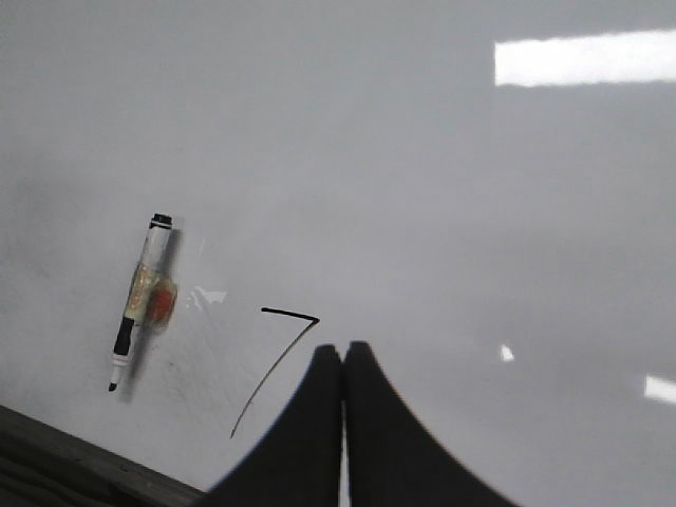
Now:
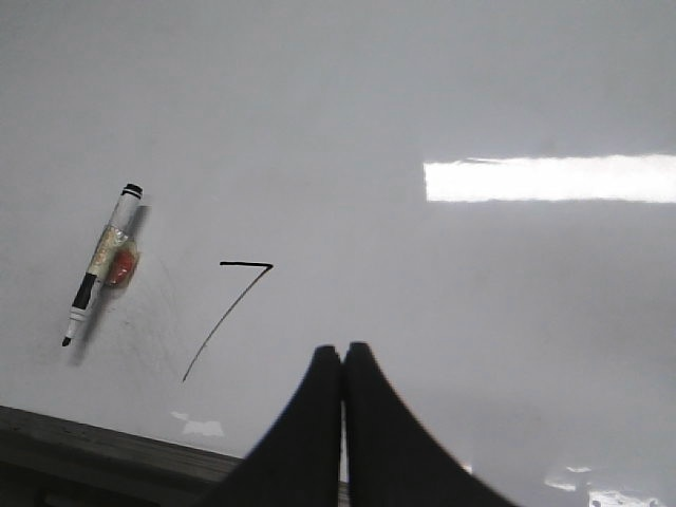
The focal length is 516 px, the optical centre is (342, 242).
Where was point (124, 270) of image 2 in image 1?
[162, 309]
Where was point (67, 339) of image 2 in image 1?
[112, 385]
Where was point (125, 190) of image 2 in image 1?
[153, 223]
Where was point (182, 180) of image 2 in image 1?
[215, 201]
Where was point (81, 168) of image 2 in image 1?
[109, 174]
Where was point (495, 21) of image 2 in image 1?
out of view
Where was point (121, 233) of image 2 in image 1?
[154, 272]
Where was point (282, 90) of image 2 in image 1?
[322, 93]
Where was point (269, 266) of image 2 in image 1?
[315, 320]
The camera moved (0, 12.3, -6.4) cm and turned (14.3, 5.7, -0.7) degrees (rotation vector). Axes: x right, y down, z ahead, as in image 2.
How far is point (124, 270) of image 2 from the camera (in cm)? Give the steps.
In image 1: (162, 309)
Lens distortion: small
Without the rotation = (162, 309) rotated by (-14.3, -5.7, 0.7) degrees = (85, 451)
Disparity in y = 451 - 270 = 181 px
Pixels from centre = 451 - 242 = 209 px
Depth = (focal length * move down - pixels from centre * move ahead) / disparity = (516 * 12.3 - 209 * (-6.4)) / 181 = (6346.8 - (-1337.6)) / 181 = 7684.4 / 181 = 42.5 cm
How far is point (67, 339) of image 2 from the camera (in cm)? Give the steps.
In image 1: (112, 385)
Lens distortion: small
Without the rotation = (112, 385) rotated by (-14.3, -5.7, 0.7) degrees = (13, 547)
Disparity in y = 547 - 339 = 208 px
Pixels from centre = 547 - 242 = 305 px
Depth = (focal length * move down - pixels from centre * move ahead) / disparity = (516 * 12.3 - 305 * (-6.4)) / 208 = (6346.8 - (-1952)) / 208 = 8298.8 / 208 = 39.9 cm
